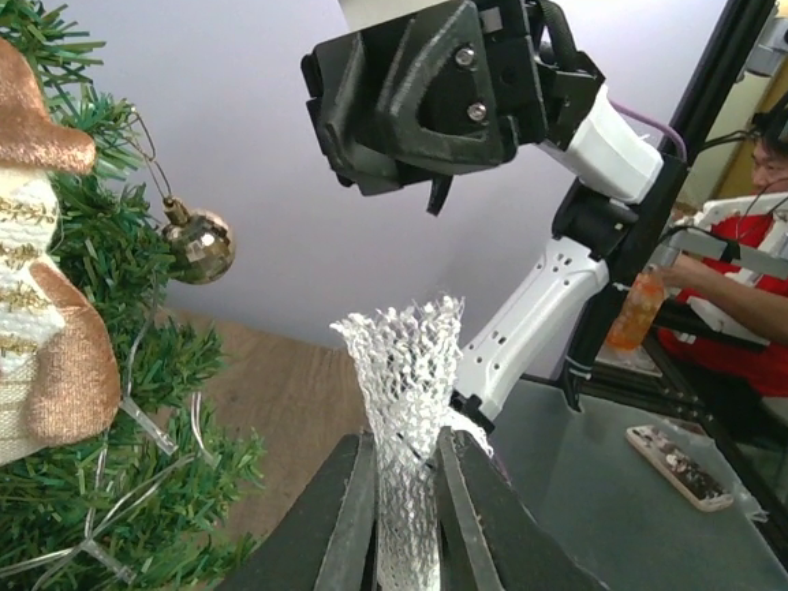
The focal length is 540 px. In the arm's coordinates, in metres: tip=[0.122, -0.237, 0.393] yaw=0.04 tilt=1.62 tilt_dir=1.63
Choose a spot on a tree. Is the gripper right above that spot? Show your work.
Tree: at (38, 489)
Spot straight below the gripper: (407, 462)
Gap right in the picture ≈ -0.107 m
Gap up in the picture ≈ 0.069 m (measured parallel to the ground, though from here the point appears below the landing spot)
Picture right, in the arm's axes = (cos(yaw), sin(yaw)) = (cos(0.04), sin(0.04)) = (0.999, 0.040)
Picture up, in the arm's axes = (-sin(yaw), cos(yaw)) = (-0.040, 0.999)
Move = gap right × picture right + gap up × picture up = -0.107 × (0.999, 0.040) + 0.069 × (-0.040, 0.999) = (-0.110, 0.065) m
Target = tip + move = (0.122, -0.237) + (-0.110, 0.065) = (0.012, -0.172) m
Length of the move = √((-0.110)² + 0.065²) = 0.128 m
Lined up (within 0.02 m)? 0.128 ≥ 0.02, so no
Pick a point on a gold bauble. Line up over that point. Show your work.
Gold bauble: at (200, 236)
Spot straight below the gripper: (407, 462)
Gap right in the picture ≈ -0.093 m
Gap up in the picture ≈ 0.171 m
Picture right, in the arm's axes = (cos(yaw), sin(yaw)) = (cos(0.04), sin(0.04)) = (0.999, 0.040)
Picture up, in the arm's axes = (-sin(yaw), cos(yaw)) = (-0.040, 0.999)
Move = gap right × picture right + gap up × picture up = -0.093 × (0.999, 0.040) + 0.171 × (-0.040, 0.999) = (-0.100, 0.167) m
Target = tip + move = (0.122, -0.237) + (-0.100, 0.167) = (0.022, -0.070) m
Length of the move = √((-0.100)² + 0.167²) = 0.195 m
Already lined up (within 0.02 m)? 0.195 ≥ 0.02, so no
